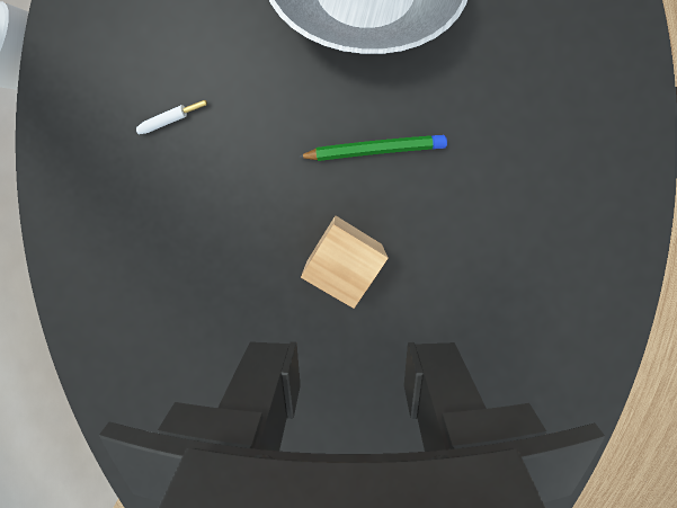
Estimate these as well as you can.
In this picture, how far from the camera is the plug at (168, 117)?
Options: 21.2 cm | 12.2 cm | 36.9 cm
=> 21.2 cm
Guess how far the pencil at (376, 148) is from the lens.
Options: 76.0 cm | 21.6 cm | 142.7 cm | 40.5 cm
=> 21.6 cm
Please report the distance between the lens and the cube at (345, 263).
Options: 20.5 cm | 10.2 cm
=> 20.5 cm
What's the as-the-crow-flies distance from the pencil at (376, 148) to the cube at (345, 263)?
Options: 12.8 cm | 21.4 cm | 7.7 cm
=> 7.7 cm
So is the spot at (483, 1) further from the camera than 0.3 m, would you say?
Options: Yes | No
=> No
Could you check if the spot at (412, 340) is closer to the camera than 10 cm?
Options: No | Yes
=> No
